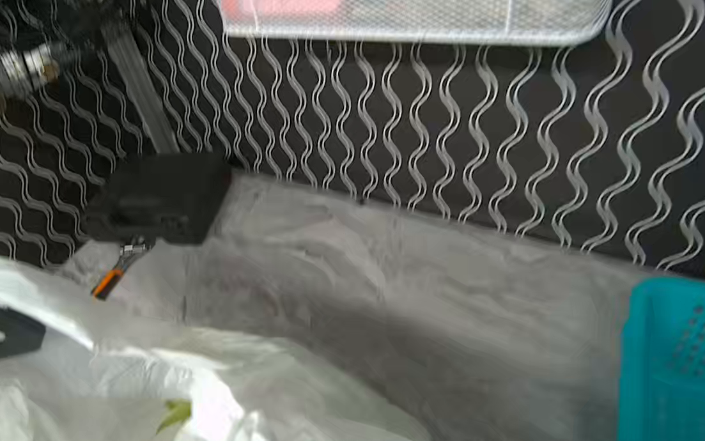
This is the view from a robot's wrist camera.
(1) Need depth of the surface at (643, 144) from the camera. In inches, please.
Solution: Its depth is about 22.2 in.
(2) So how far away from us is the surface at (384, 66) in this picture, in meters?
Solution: Its depth is about 0.623 m.
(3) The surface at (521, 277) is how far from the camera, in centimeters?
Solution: About 61.9 cm from the camera.
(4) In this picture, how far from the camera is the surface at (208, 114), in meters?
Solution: Around 0.822 m.
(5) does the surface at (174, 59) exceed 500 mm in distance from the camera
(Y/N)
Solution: Y
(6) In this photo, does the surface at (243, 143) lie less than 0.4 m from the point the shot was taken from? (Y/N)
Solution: N
